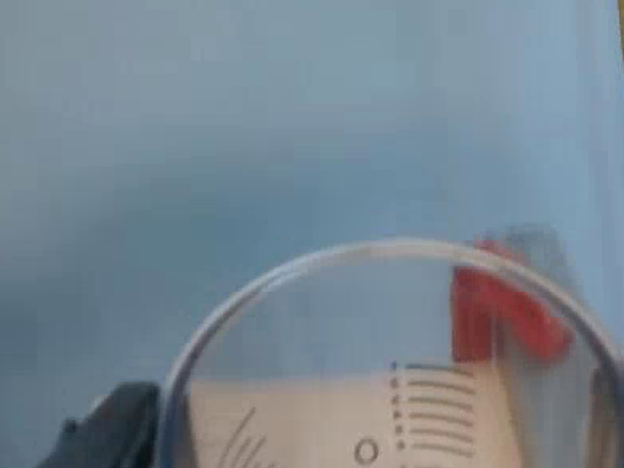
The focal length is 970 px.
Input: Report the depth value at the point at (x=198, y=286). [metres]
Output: 1.116 m.
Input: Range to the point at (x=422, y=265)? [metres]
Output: 0.133 m.
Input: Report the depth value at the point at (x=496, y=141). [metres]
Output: 1.052 m.
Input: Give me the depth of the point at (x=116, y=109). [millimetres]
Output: 1051 mm.
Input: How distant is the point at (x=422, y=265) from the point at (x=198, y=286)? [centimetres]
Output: 99.6 cm.
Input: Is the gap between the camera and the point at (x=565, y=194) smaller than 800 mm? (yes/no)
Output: No.
